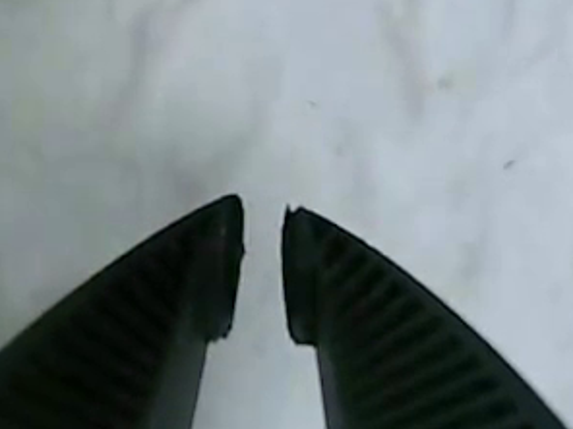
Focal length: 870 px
<question>The point at 403,331 is how far from the camera?</question>
<answer>Around 113 mm</answer>
<question>distance camera the point at 496,149</question>
<answer>Around 164 mm</answer>
<question>In terms of distance from the camera, does the point at 31,298 exceed the point at 450,360?</question>
<answer>Yes</answer>
<question>distance camera the point at 53,200</question>
<answer>Around 164 mm</answer>
